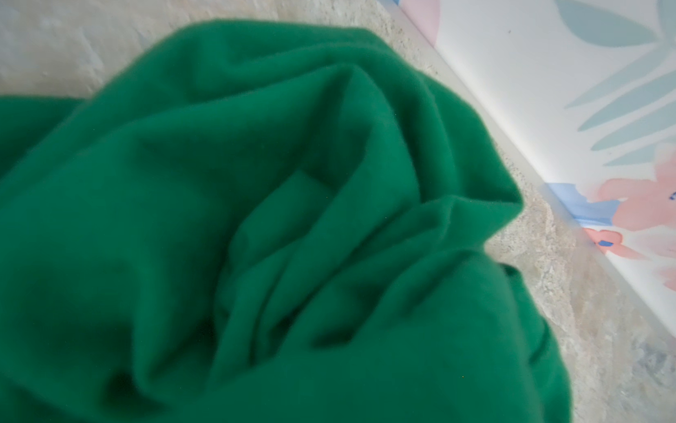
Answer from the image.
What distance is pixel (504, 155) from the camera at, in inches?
6.4in
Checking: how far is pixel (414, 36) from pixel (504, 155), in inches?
3.3in
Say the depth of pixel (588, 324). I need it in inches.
7.0in
